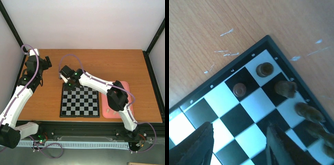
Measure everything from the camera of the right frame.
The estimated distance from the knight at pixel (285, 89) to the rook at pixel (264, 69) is 1.1 inches.
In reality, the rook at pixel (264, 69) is 0.5 inches wide.
